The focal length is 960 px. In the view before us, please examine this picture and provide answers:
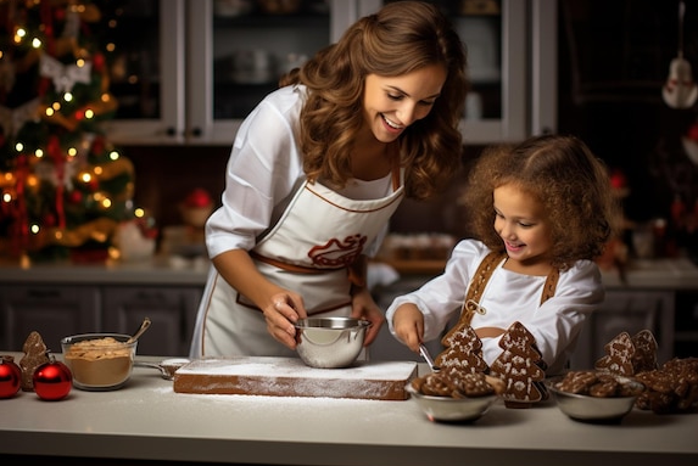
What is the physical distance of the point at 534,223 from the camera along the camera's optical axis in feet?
5.47

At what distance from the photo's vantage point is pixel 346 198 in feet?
6.44

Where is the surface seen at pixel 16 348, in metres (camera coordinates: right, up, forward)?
(-1.16, -0.40, 3.34)

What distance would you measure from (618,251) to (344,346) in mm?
1937

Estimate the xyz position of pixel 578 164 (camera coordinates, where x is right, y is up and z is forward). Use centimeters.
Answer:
(41, 12, 172)

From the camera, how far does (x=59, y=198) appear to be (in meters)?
3.35

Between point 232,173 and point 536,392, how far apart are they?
31.3 inches

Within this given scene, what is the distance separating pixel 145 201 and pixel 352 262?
2.03 m

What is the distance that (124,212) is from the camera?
3550 millimetres

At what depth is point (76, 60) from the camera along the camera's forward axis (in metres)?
3.43

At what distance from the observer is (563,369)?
175cm

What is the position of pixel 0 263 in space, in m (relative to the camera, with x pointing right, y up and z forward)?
(-1.24, -0.11, 3.41)

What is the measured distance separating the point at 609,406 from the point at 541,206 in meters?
0.44

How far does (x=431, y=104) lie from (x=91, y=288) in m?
1.87

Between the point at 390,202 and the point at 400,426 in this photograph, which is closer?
the point at 400,426

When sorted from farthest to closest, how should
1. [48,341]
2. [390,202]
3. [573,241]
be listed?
[48,341] > [390,202] > [573,241]

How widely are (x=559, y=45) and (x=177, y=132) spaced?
148 centimetres

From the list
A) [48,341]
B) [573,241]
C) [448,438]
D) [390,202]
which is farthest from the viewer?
[48,341]

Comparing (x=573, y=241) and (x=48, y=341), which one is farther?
(x=48, y=341)

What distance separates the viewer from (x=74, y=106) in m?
3.41

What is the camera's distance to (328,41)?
3624 millimetres

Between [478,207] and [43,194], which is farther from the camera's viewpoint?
[43,194]

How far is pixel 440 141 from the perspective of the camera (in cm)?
199
